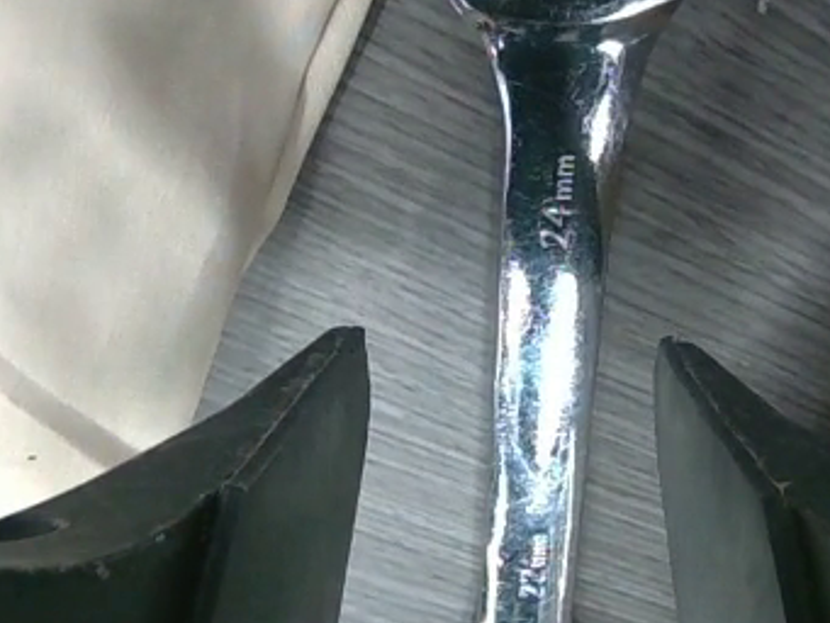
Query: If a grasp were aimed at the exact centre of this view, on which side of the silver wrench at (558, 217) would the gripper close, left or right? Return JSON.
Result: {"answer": "left"}
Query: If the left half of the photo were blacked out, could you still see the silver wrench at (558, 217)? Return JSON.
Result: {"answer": "yes"}
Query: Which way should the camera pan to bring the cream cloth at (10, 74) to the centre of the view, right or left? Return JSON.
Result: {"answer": "left"}
